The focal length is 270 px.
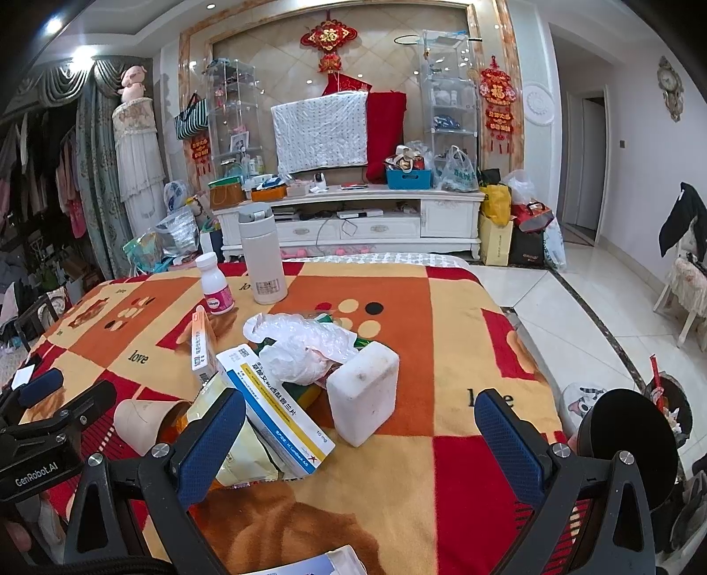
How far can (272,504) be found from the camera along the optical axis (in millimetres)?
181

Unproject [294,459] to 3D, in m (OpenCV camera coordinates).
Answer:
(-0.048, 0.114, 0.189)

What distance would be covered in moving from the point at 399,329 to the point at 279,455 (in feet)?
0.777

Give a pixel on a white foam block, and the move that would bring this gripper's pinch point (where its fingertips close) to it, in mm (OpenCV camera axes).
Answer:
(365, 392), offset (6, 19, 58)

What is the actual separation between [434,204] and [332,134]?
0.940 meters

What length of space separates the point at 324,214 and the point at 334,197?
195 mm

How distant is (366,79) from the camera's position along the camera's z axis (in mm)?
1523

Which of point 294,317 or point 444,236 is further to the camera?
point 444,236

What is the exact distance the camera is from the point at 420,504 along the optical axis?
17.8 centimetres

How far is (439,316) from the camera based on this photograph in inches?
15.50

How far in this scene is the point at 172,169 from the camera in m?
1.886

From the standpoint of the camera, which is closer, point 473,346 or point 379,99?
point 473,346

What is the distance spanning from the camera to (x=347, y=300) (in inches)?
17.57

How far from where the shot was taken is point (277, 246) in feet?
1.405

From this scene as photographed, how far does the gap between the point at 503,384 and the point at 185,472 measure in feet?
1.024

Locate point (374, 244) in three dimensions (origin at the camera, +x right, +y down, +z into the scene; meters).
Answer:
(0.134, -0.477, 1.843)

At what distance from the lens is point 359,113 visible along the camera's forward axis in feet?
5.329
